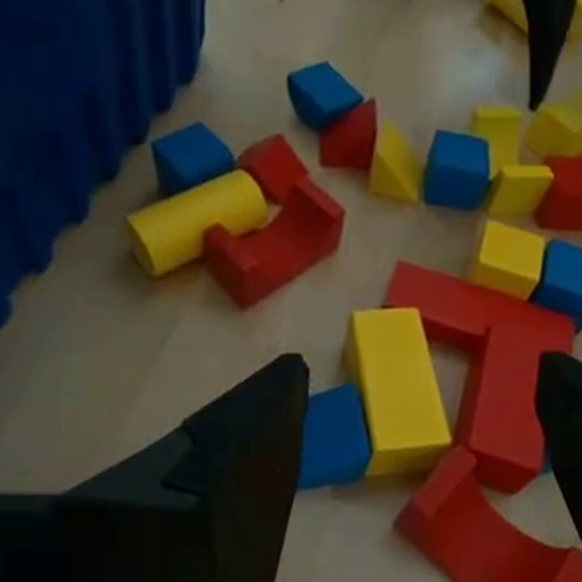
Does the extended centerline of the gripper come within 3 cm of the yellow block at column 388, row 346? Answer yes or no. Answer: no
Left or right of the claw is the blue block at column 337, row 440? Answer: My answer: left.
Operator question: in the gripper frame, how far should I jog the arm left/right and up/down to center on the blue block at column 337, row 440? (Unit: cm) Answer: It's 2.4 cm left and 7.4 cm down.
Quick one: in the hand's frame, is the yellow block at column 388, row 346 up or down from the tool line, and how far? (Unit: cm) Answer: Shift 4.8 cm down.
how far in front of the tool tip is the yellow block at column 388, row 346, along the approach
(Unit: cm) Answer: It's 11.3 cm.
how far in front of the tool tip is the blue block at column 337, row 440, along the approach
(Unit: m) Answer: Around 0.084 m to go.
